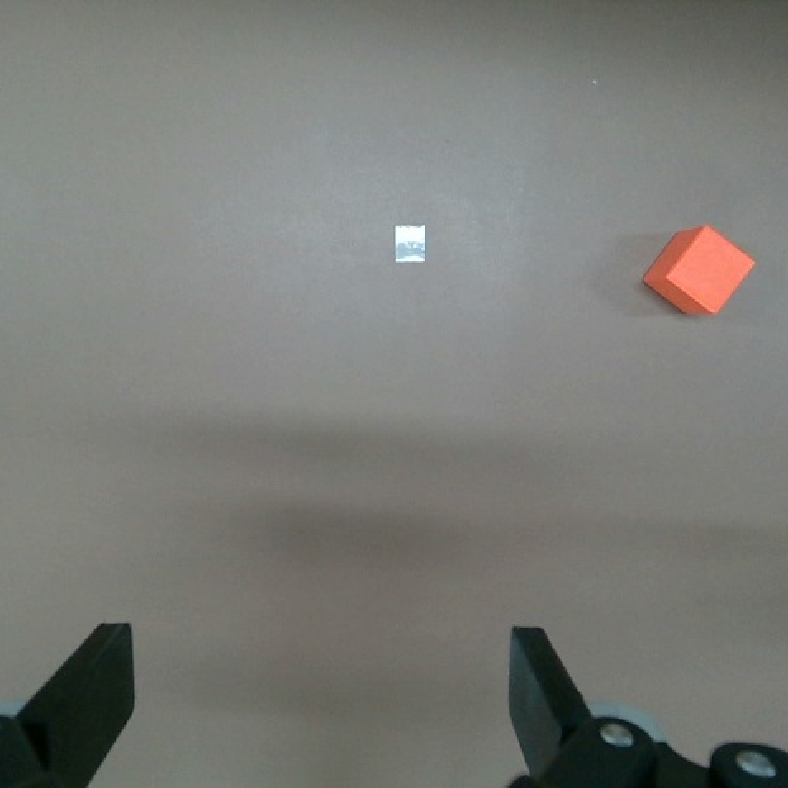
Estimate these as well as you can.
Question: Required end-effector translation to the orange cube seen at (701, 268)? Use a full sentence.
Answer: The arm brings its fingertips to the orange cube seen at (701, 268) by translating the gripper 26.5 cm to the right, 13.2 cm up and 33.0 cm forward.

